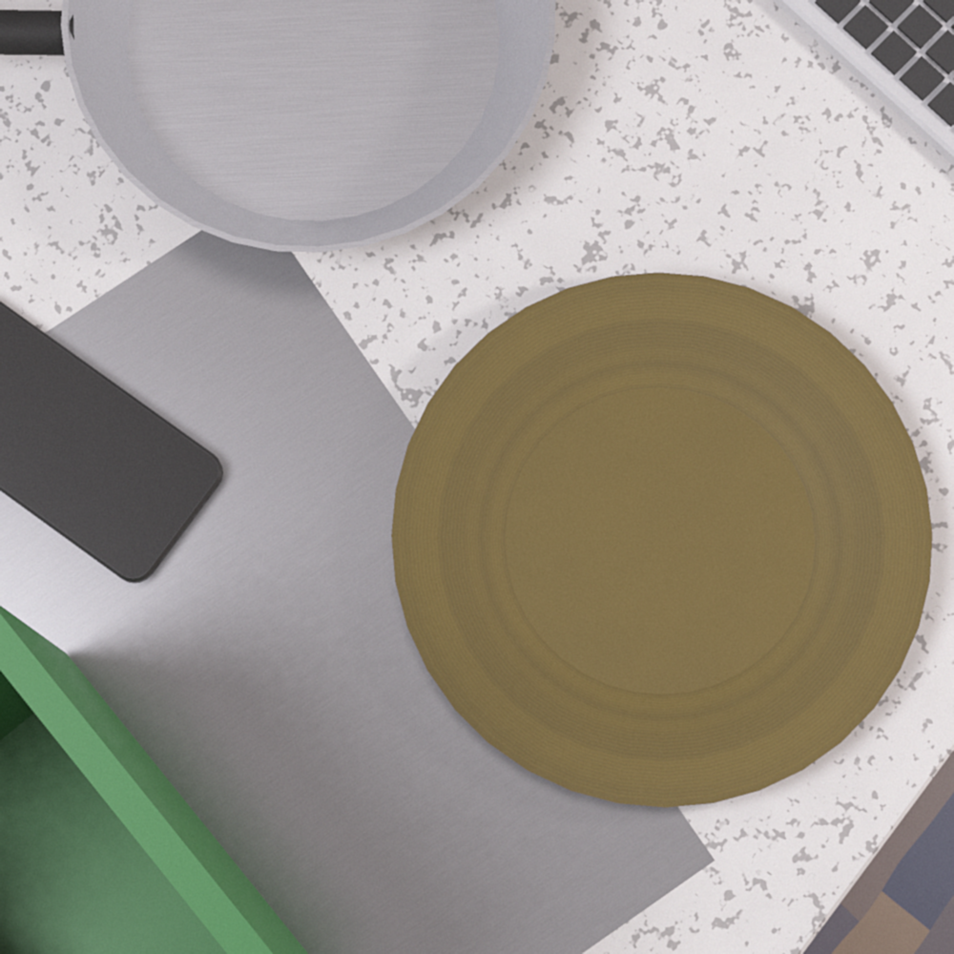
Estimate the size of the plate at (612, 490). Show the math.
Physical size ≈ 25.8 cm
Endpoints: (471, 348), (852, 730)
Apparent size = √((852 − 471)² + (730 − 348)²) = 540 px
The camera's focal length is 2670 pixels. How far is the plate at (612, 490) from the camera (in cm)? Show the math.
Depth = focal length × physical size ÷ apparent size = 2670 × 25.8 ÷ 540 = 127.6 cm
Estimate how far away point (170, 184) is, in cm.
130.2
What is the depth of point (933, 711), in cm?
128.4
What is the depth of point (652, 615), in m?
1.287
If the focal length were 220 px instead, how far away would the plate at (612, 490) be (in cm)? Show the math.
Depth = focal length × physical size ÷ apparent size = 220 × 25.8 ÷ 540 = 10.5 cm
